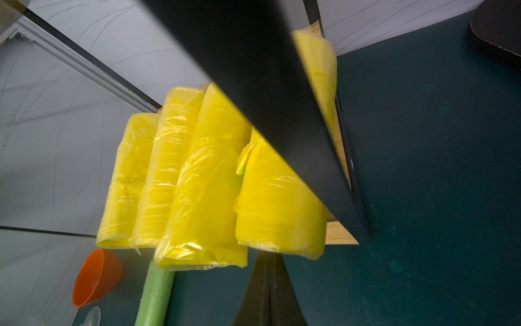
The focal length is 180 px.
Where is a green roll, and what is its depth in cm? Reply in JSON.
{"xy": [154, 298], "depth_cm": 33.5}
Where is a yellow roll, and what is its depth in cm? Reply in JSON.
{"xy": [178, 119], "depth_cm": 16.5}
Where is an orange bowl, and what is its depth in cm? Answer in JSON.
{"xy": [95, 266], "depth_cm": 47.2}
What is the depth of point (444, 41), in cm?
31.1
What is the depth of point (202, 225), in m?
0.113
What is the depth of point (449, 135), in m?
0.254
